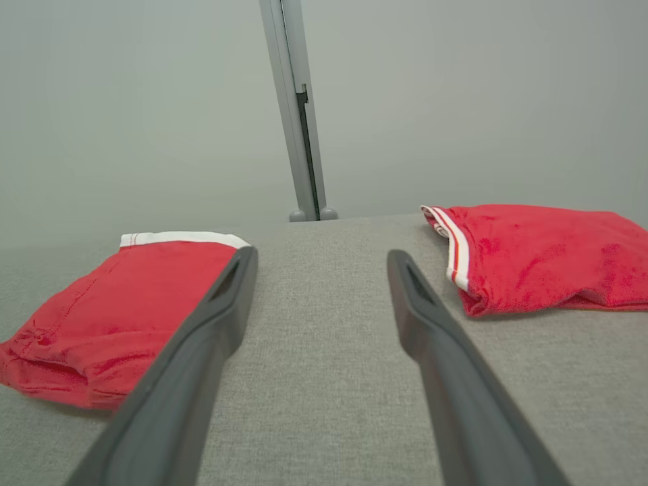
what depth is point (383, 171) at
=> It's roughly 68.4 centimeters from the lens.
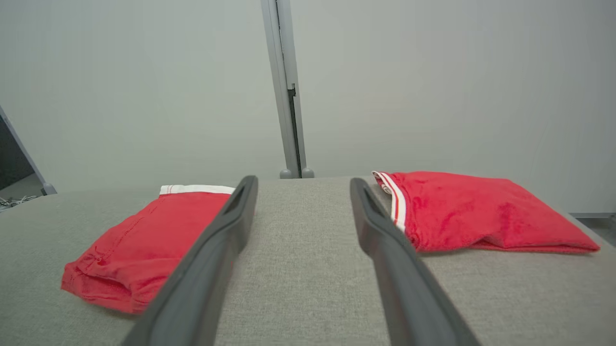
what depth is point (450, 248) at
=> It's roughly 24.6 centimeters from the lens.
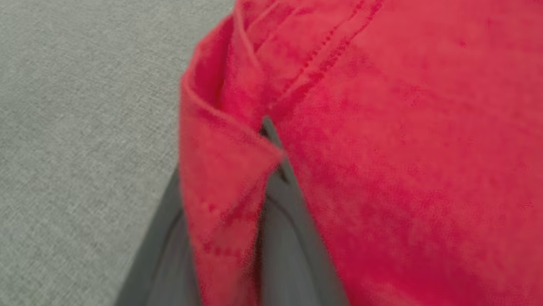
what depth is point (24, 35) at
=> It's roughly 26.4 centimeters from the lens.
